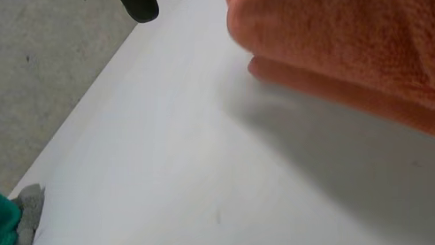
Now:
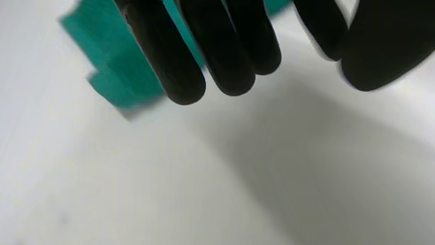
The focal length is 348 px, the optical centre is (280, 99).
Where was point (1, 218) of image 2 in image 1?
out of view
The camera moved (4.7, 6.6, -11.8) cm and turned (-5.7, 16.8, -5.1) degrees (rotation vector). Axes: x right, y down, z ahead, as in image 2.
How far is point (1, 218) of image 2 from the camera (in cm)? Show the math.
Match in image 1: out of view, so can't triangulate
Depth by eye ≈ 26.0 cm
